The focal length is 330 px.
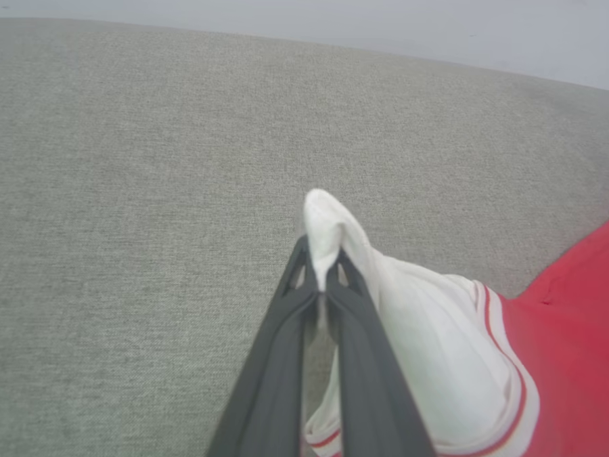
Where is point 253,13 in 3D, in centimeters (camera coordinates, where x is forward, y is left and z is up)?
(51.8, 8.1, 34.0)

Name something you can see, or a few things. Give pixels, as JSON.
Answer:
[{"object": "white sleeve", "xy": [326, 223]}]

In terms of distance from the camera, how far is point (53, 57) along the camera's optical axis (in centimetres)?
30.1

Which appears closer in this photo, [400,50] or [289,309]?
[289,309]

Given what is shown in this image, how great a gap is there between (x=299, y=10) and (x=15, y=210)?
19.20 inches

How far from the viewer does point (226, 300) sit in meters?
0.18

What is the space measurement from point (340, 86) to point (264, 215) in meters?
0.18

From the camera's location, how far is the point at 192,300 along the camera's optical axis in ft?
0.59

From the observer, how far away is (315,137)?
26.2cm

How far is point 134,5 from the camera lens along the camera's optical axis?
19.80 inches

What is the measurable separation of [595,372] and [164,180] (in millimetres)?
282

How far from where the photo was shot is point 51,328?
165 millimetres

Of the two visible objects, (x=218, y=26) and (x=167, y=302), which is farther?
(x=218, y=26)

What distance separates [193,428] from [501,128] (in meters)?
0.34

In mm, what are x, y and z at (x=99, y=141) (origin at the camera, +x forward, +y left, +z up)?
(236, 140, 60)

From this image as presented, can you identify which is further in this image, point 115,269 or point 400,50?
point 400,50

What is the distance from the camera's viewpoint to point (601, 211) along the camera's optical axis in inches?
9.82

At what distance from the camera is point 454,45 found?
1.854 ft
